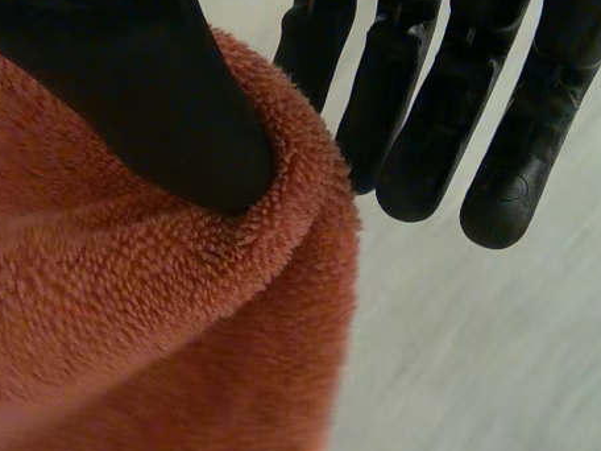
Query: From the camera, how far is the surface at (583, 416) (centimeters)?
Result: 50.5
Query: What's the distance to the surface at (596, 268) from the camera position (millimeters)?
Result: 527
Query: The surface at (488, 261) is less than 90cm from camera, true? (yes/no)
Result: Yes
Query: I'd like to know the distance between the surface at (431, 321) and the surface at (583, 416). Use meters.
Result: 0.178
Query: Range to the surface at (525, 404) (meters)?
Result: 0.516
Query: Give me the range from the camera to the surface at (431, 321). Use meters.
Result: 0.545
